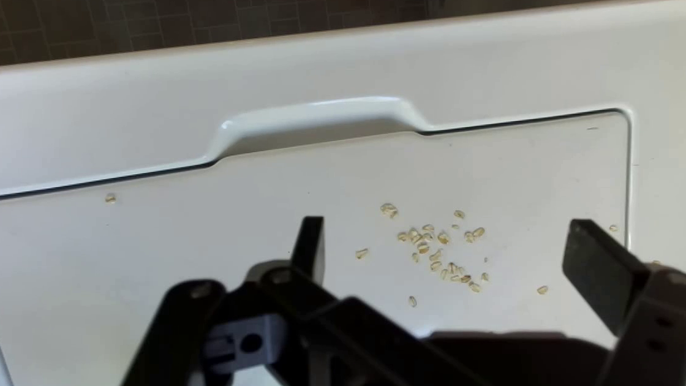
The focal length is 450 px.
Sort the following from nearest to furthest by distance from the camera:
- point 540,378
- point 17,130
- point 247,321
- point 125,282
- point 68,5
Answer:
point 540,378 → point 247,321 → point 17,130 → point 125,282 → point 68,5

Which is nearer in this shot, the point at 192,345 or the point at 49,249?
the point at 192,345

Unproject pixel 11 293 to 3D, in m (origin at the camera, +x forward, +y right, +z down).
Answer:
(0.334, -0.238, 0.073)

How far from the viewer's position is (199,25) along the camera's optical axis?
42.75 inches

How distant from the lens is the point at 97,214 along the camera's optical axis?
0.325 metres

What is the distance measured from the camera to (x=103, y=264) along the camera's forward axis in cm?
33.6

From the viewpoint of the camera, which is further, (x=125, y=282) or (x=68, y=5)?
(x=68, y=5)

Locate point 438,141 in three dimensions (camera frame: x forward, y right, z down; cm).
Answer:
(34.2, 7.3, -4.0)

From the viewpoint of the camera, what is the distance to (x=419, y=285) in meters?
0.375

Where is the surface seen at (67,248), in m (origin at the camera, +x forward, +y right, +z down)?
(0.329, -0.197, 0.040)

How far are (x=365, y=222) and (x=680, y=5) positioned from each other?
0.959 ft

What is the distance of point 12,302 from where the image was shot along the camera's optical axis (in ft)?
1.105

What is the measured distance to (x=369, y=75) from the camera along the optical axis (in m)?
0.322

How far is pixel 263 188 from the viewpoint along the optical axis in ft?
1.099

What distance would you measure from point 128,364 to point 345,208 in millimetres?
209

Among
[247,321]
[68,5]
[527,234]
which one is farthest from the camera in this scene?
[68,5]

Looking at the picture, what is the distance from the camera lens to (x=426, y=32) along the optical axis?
318 millimetres

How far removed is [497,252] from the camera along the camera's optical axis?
1.232 feet

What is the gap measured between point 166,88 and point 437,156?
20.1 centimetres

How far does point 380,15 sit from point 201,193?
953mm

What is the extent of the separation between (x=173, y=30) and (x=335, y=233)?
93.1 cm

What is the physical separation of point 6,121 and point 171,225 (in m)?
0.123

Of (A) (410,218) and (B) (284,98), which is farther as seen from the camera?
(A) (410,218)
